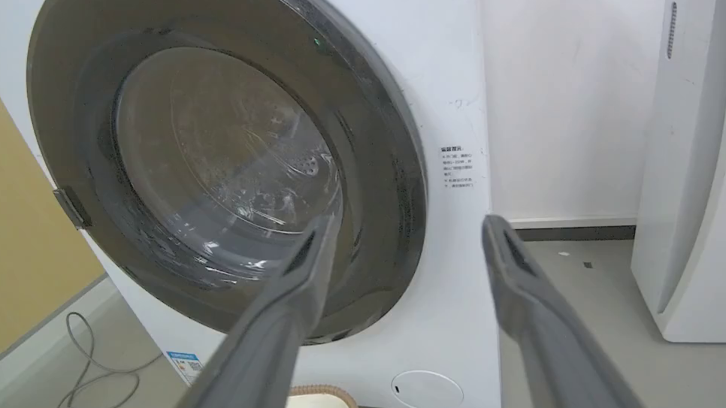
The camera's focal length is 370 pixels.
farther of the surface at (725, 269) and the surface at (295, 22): surface at (725, 269)
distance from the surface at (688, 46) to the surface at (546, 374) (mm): 616
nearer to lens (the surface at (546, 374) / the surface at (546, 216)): surface at (546, 374)
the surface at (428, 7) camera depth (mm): 304
